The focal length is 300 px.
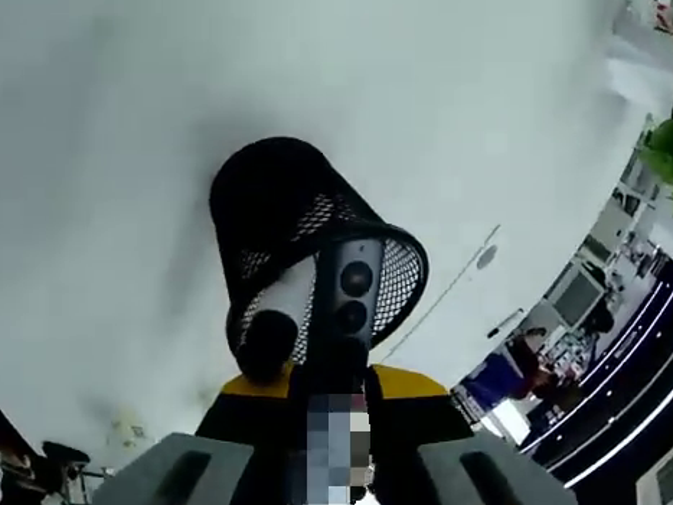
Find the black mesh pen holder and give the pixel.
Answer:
[271, 204]

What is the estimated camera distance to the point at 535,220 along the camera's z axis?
15.59 inches

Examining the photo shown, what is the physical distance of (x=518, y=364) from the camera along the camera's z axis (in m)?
1.904

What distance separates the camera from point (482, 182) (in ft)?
0.896

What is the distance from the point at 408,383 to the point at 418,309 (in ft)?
0.983

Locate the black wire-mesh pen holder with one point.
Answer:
(287,240)

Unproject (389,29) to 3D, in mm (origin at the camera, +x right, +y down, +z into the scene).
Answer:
(34, -131, 144)

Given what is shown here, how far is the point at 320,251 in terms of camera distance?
0.102 meters

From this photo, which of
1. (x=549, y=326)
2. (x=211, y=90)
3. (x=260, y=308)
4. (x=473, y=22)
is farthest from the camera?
(x=549, y=326)

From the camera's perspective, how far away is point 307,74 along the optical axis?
0.145 metres

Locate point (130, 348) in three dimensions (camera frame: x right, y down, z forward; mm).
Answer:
(-179, 88, 213)

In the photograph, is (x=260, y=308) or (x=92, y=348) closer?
(x=260, y=308)

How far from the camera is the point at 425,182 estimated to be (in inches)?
9.40

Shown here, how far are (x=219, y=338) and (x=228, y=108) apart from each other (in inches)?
7.71

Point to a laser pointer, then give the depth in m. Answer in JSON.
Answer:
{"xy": [346, 312], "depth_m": 0.109}

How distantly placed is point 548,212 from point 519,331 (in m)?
2.346

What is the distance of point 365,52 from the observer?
0.149 m

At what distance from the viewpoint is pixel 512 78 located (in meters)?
0.204

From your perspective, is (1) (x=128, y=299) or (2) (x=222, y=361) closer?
(1) (x=128, y=299)

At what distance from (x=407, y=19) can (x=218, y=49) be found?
4.49 inches
